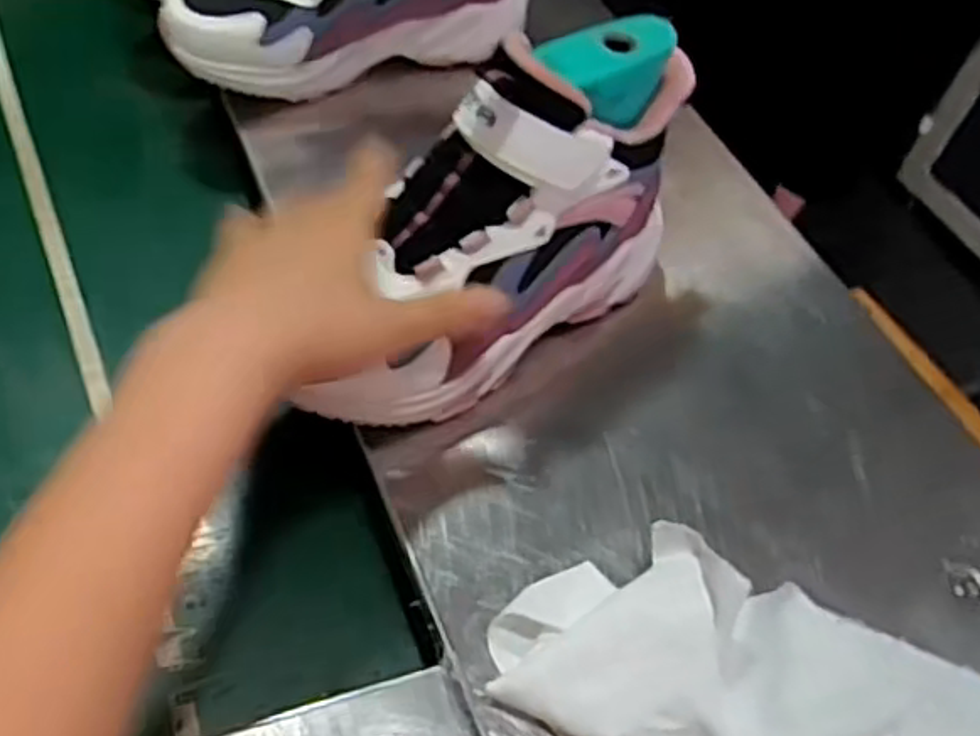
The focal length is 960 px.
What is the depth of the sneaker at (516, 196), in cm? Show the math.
Edges: (622, 17), (431, 422)
Real span across the line of sight ≈ 20.7 cm
Span in pixels = sqrt((622 - 431)^2 + (422 - 17)^2) = 448 px
Distance = focal length * real span / span in pixels = 960 * 20.7 / 448 = 44.4 cm
